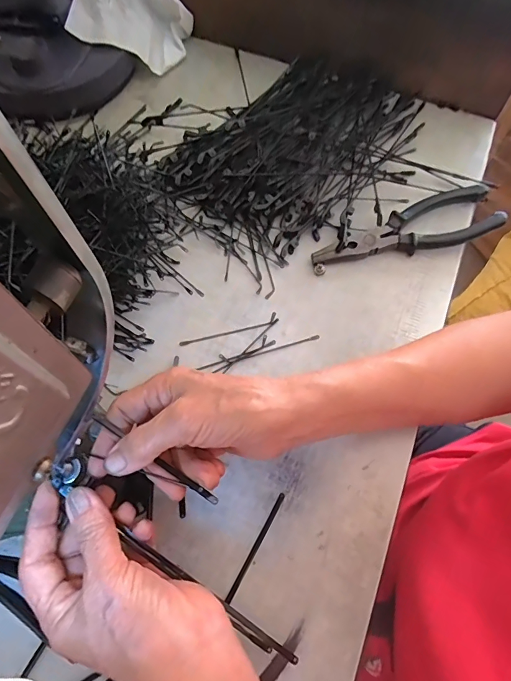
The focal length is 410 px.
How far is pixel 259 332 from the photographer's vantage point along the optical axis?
358 millimetres

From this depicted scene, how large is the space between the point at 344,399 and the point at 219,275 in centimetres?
17.9

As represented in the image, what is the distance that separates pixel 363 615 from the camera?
26.8 cm

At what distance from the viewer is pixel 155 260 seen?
14.67 inches

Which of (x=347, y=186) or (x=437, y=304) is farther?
(x=347, y=186)

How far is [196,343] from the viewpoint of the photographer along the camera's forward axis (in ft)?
1.155

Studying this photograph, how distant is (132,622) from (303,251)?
12.43 inches

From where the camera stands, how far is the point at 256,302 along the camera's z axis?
1.209 ft

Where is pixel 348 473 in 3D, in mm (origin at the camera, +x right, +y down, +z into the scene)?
(71, 102, 308)

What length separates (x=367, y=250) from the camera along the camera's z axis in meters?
0.384

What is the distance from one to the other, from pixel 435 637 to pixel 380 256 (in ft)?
0.983

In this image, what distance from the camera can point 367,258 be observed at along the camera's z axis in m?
0.391

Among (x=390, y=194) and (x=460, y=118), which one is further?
(x=460, y=118)

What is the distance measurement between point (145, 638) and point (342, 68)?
551mm

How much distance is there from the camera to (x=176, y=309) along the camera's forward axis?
1.199 feet

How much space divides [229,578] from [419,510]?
172 millimetres

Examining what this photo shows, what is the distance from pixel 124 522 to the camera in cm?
24.6

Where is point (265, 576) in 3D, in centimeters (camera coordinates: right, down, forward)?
(0.7, 16.6, 27.8)

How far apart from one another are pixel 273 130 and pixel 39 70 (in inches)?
9.44

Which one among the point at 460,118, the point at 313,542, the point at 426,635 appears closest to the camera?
the point at 426,635

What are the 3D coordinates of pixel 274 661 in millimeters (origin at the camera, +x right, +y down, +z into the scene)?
(12, 201, 244)

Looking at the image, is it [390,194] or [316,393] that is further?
[390,194]

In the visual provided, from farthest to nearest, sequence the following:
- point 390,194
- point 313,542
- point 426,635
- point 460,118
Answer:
point 460,118
point 390,194
point 313,542
point 426,635
